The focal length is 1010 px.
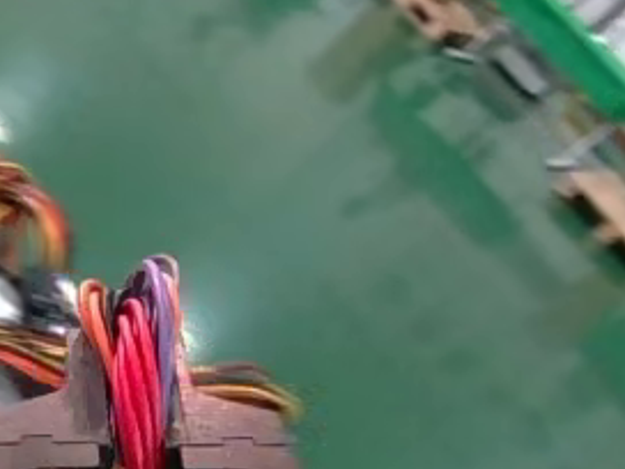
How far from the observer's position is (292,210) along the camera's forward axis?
3.70 metres

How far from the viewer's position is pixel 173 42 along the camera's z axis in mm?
4056

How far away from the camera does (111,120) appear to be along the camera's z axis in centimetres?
331.8

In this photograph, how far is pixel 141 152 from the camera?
3302 mm

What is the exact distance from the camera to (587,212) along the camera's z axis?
5.67 m

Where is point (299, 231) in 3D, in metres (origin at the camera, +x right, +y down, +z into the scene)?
(-0.057, -0.009, 3.641)

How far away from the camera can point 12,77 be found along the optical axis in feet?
10.07

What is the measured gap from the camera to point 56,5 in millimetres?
3583

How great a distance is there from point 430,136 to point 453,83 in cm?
86.8

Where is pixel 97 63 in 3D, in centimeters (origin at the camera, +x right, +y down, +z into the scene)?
(-74.9, -60.1, 352.0)

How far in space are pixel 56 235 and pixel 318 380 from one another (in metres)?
2.50

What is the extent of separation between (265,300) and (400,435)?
0.58 metres

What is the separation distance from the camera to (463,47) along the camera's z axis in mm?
6059

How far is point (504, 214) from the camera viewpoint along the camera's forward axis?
4956 millimetres

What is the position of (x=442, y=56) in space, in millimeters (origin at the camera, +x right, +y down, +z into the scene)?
(669, -972, 6080)
